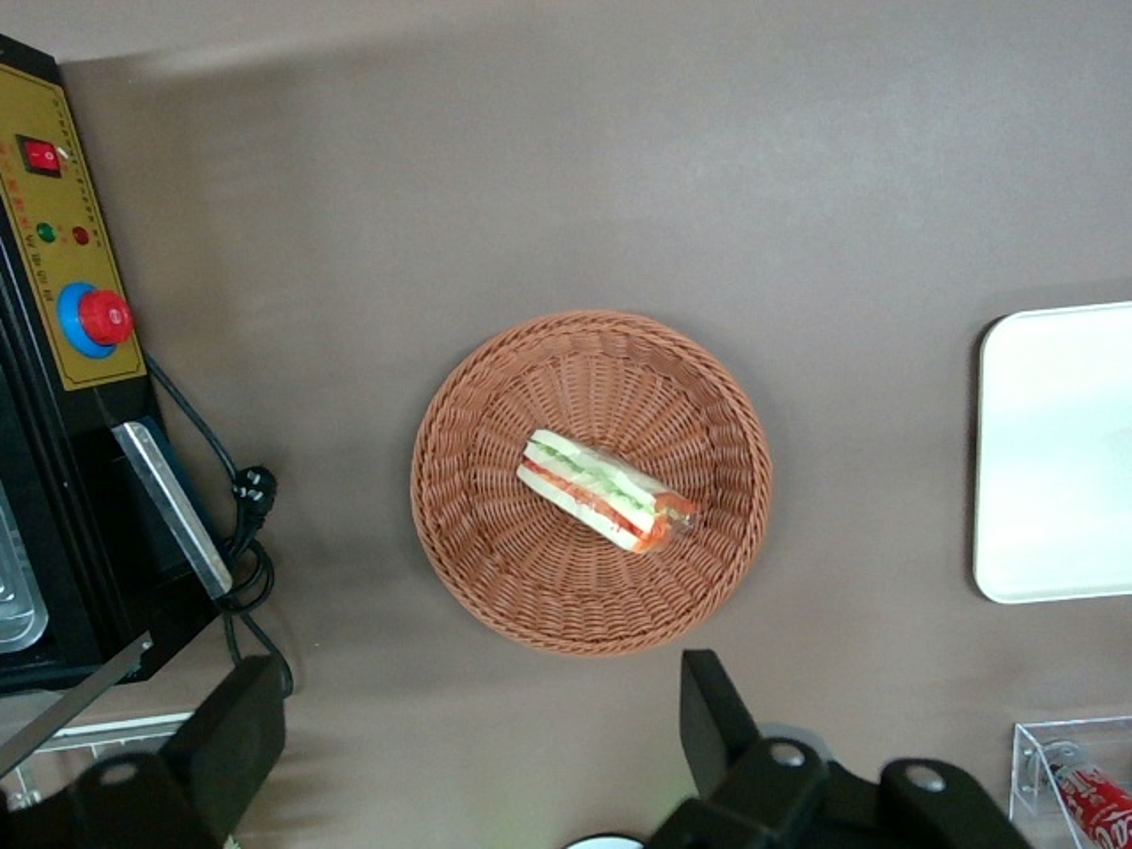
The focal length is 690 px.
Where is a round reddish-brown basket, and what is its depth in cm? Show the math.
Position in the image: (480, 550)
Opposite edges: (411, 483), (772, 483)
Size in pixels = 772 - 411 = 361 px
True size ≈ 29.4 cm
Distance from the camera = focal length * true size / size in pixels = 690 * 29.4 / 361 = 56.2 cm
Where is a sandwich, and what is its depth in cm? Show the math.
Position in the image: (605, 494)
Opposite edges: (587, 523), (623, 463)
Size in pixels = sqrt((623 - 587)^2 + (523 - 463)^2) = 70 px
True size ≈ 5.4 cm
Distance from the camera = focal length * true size / size in pixels = 690 * 5.4 / 70 = 53.2 cm
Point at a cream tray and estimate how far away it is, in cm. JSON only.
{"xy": [1062, 460], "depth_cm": 60.4}
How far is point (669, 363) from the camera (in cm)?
55.6
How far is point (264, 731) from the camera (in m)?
0.136
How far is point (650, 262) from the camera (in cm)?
57.4
